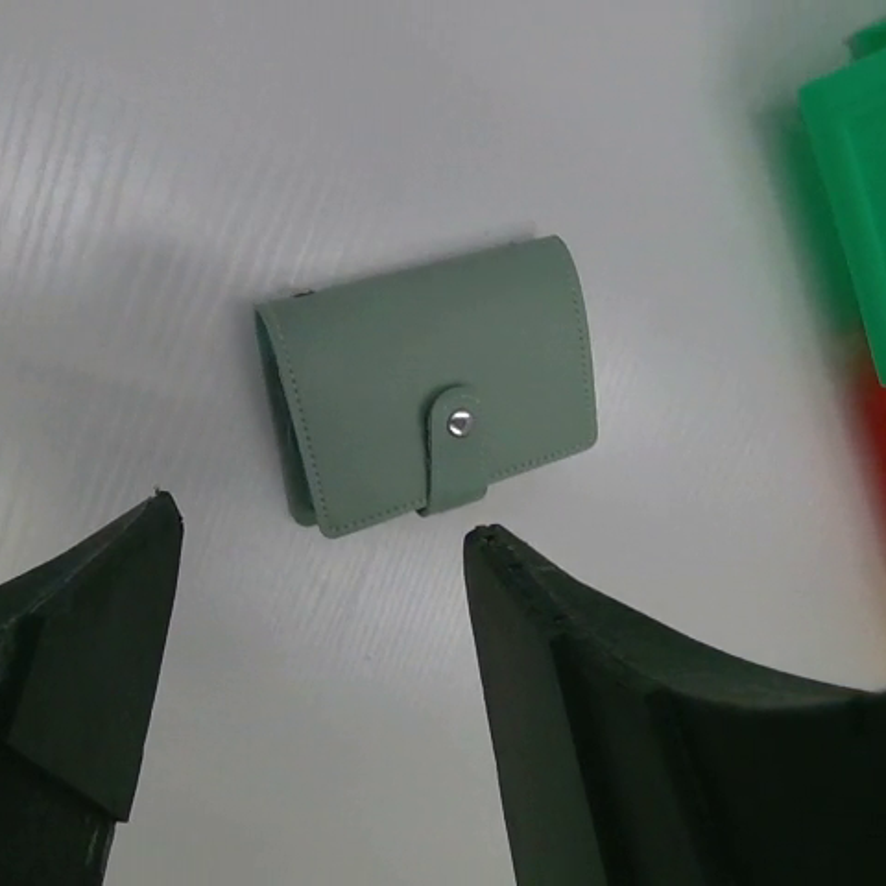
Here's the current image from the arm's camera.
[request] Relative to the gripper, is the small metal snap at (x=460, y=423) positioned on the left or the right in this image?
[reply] Right
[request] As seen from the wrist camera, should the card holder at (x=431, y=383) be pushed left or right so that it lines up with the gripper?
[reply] Left
